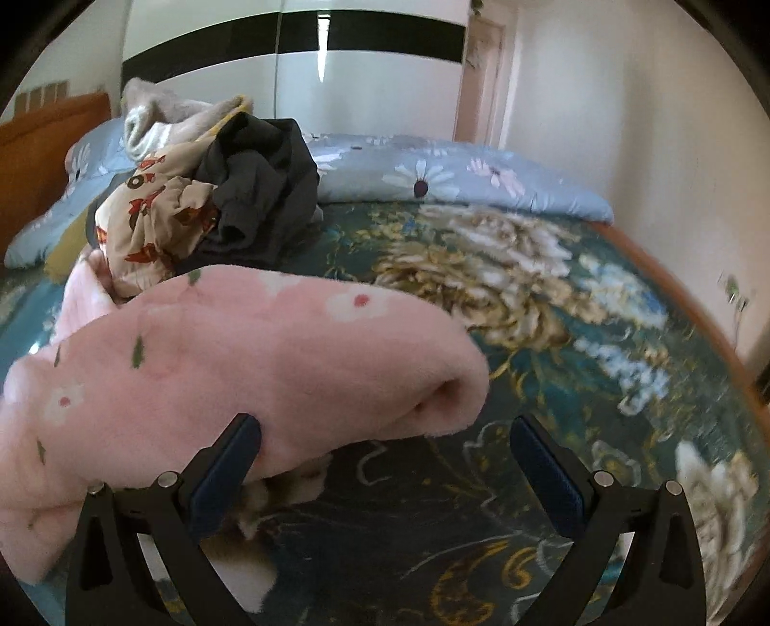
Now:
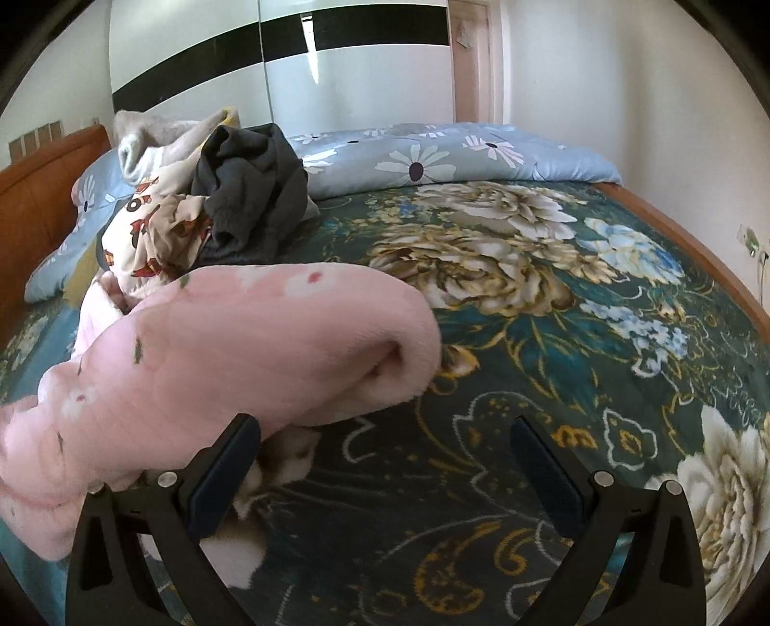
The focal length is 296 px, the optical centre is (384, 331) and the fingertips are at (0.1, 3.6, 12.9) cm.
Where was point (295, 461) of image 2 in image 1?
[306, 482]
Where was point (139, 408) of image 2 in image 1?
[142, 420]
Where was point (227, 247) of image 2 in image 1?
[231, 242]
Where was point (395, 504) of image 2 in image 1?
[410, 526]
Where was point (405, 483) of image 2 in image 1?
[420, 506]
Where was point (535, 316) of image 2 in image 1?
[535, 350]
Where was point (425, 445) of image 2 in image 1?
[439, 470]
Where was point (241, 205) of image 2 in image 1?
[252, 201]
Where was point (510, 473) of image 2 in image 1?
[516, 497]
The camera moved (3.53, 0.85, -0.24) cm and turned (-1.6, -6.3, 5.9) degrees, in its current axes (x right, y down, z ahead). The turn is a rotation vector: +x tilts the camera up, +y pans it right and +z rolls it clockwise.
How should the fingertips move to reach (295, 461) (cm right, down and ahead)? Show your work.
In image 1: (306, 482)
Lens distortion: large, but it mostly cancels out here
Corrected for the turn = (306, 482) rotated by (1.6, 6.3, -5.9) degrees = (356, 474)
Shift in x = 356 - 295 = 61 px
Pixels from centre = 356 - 384 = -28 px
Depth = (focal length * move right - pixels from centre * move ahead) / shift = (296 * 3.53 - (-28) * (-0.24)) / 61 = (1044.88 - 6.72) / 61 = 1038.16 / 61 = 17.0 cm
Right of the camera ≈ -5.6 cm
Down from the camera ≈ 8.3 cm
From the fingertips = (right, down, depth) - fingertips = (-5.6, 8.3, 17.0) - (0.1, 3.6, 12.9) = (-5.7, 4.7, 4.1) cm
Would closing now pinch that exact spot? no
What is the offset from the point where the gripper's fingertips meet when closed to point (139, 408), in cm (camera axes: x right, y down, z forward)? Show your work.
In image 1: (142, 420)
Lens distortion: too large to triangulate
Depth by eye ≈ 12.3 cm
Right of the camera ≈ -14.2 cm
Down from the camera ≈ 4.4 cm
From the fingertips = (right, down, depth) - fingertips = (-14.2, 4.4, 12.3) - (0.1, 3.6, 12.9) = (-14.3, 0.8, -0.6) cm
Would closing now pinch that exact spot? no
